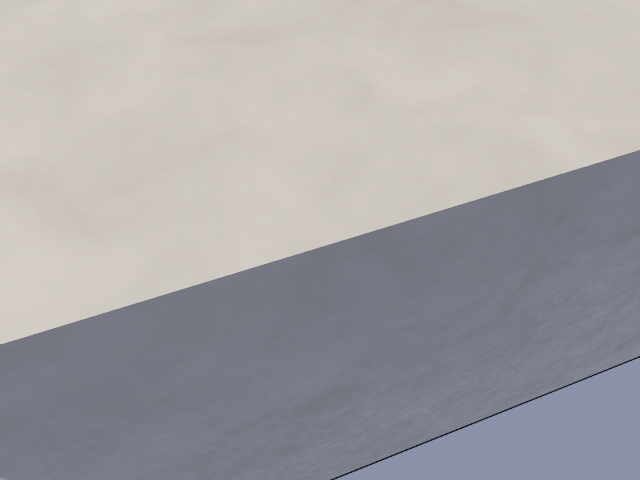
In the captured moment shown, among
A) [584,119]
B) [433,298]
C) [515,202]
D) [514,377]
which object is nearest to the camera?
[515,202]

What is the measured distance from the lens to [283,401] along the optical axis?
1.479 meters

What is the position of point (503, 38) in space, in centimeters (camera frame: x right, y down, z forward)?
(52.2, -57.4, 134.1)

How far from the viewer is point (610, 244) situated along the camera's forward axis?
1.415 metres

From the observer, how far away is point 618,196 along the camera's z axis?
1.188 m

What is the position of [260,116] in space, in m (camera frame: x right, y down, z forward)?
(-0.147, -0.305, 1.163)

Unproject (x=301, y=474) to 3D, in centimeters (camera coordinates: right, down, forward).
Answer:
(-9.1, 115.7, 232.5)

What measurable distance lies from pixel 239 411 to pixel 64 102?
38.92 inches

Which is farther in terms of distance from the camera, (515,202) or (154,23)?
(154,23)

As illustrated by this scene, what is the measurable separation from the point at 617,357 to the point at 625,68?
2193 millimetres

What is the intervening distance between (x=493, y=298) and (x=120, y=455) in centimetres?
118.9

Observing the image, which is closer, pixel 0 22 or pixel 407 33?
pixel 407 33

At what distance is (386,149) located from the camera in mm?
1076

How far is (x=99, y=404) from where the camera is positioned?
3.574 ft

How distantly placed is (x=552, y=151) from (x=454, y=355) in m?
0.906

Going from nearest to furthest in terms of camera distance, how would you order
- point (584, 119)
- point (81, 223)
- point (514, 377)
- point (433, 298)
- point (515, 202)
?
point (81, 223) → point (515, 202) → point (584, 119) → point (433, 298) → point (514, 377)

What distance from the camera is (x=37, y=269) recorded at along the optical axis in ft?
2.963

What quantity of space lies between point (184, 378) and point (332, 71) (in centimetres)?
87.7

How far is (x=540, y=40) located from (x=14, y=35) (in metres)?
1.560

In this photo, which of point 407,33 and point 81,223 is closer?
point 81,223

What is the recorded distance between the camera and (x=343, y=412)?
1782 millimetres

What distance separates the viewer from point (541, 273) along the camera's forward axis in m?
1.403

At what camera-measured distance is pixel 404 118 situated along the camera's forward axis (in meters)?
1.141
